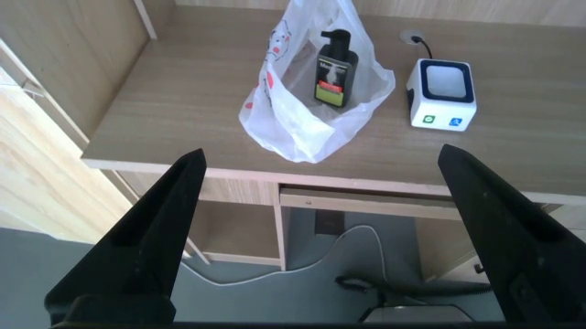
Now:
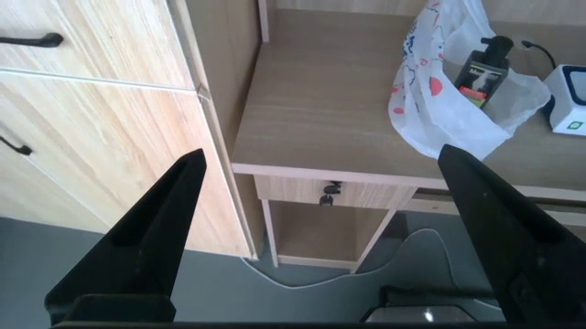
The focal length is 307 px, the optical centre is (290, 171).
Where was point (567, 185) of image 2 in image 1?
[409, 178]
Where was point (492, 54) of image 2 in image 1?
[334, 47]
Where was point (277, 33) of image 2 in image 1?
[169, 30]
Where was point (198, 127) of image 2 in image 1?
[46, 123]
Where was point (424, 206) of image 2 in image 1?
[297, 202]
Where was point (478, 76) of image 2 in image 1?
[328, 69]
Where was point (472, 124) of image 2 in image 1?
[299, 117]
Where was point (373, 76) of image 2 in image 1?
[250, 71]
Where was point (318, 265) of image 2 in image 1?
[249, 262]
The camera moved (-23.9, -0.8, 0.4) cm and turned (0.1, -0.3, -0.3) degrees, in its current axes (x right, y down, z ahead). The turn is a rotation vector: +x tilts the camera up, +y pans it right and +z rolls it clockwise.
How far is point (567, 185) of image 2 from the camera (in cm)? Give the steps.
In image 1: (409, 178)
Lens distortion: small
Corrected for the turn = (409, 178) rotated by (-0.1, 0.3, 0.3) degrees = (411, 179)
Parallax in x = 411 - 567 = -156 px
Pixels from centre = 411 - 290 = 121 px
Depth = (focal length × move right - pixels from centre × move ahead) / parallax = (307 × (-23.9) - 121 × 0.4) / (-156) = (-7337.3 - 48.4) / (-156) = -7385.7 / (-156) = 47.3 cm
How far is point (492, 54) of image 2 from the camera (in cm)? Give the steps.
In image 1: (334, 47)
Lens distortion: small
Corrected for the turn = (334, 47) rotated by (-0.1, 0.3, 0.3) degrees = (336, 48)
Parallax in x = 336 - 492 = -156 px
Pixels from centre = 336 - 290 = 46 px
Depth = (focal length × move right - pixels from centre × move ahead) / parallax = (307 × (-23.9) - 46 × 0.4) / (-156) = (-7337.3 - 18.4) / (-156) = -7355.7 / (-156) = 47.2 cm
